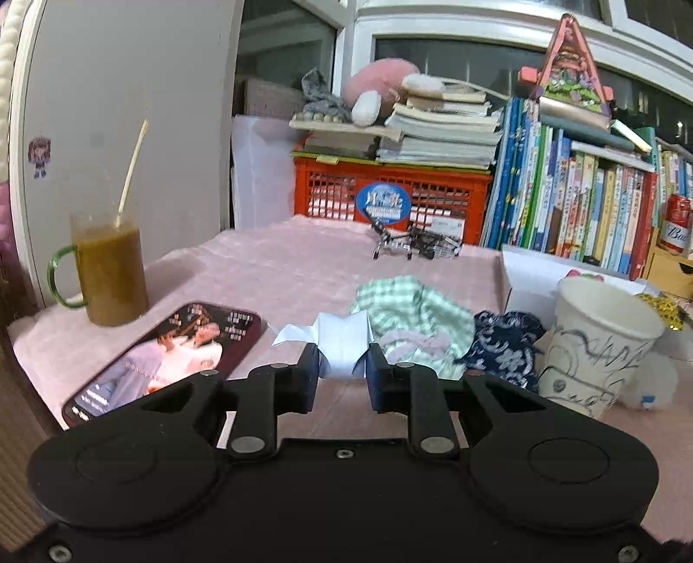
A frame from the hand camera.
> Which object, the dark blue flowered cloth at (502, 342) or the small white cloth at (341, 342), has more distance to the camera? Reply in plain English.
The dark blue flowered cloth, by depth.
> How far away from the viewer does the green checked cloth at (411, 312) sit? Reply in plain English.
180 mm.
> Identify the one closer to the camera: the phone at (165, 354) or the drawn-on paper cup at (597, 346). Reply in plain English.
Closer: the drawn-on paper cup
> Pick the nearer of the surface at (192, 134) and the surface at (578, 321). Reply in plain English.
The surface at (578, 321) is in front.
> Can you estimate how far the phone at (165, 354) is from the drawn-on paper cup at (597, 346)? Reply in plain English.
I get 263 mm.
